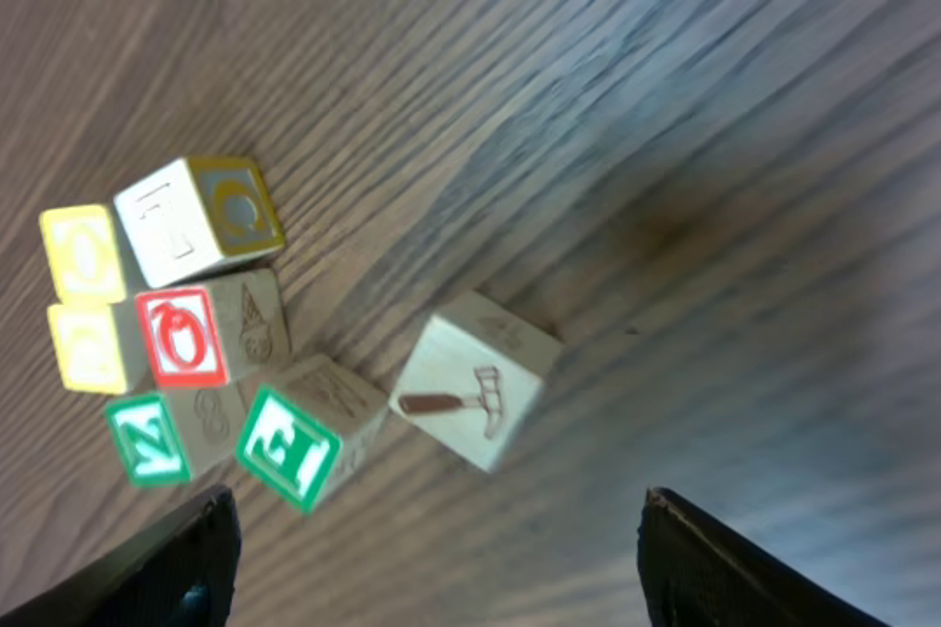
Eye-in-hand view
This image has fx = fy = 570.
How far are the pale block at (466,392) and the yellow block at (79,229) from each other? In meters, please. I'd say 0.129 m.
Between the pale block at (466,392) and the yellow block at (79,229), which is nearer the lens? The pale block is nearer.
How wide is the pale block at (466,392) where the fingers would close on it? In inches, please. Just about 1.2 in.
